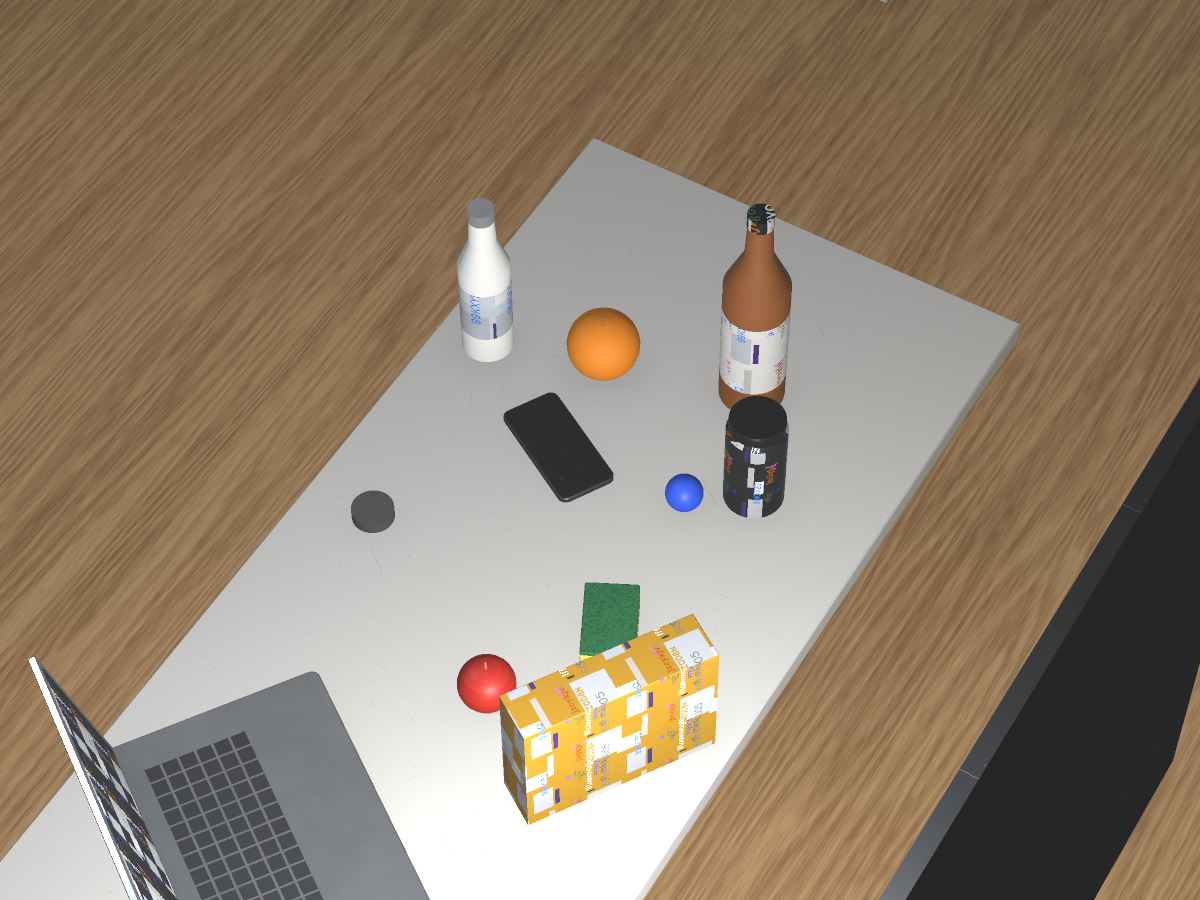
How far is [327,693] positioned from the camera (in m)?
3.196

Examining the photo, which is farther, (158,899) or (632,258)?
(632,258)

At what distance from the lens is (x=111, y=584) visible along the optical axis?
164.65 inches

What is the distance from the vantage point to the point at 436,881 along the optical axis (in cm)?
307.1

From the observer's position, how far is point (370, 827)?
121.88 inches

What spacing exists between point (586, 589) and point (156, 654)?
41.67 inches

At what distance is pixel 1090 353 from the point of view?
14.508ft

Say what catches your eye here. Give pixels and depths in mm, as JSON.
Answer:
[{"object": "sponge", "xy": [608, 617], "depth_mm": 3219}, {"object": "cap", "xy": [373, 511], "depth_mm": 3336}]

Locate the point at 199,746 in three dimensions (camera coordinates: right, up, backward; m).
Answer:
(-0.418, -0.309, -3.156)

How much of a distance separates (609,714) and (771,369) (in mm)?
532

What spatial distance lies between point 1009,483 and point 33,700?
1389 mm

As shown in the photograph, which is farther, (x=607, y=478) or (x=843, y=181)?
(x=843, y=181)

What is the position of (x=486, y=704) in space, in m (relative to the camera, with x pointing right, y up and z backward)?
(-0.119, -0.266, -3.157)

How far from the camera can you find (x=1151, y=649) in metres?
3.369

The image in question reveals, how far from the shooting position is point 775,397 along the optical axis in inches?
134.67

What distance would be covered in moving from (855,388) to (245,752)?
0.824m

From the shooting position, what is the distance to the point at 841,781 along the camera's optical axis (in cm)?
398.4

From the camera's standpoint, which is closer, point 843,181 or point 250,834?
point 250,834
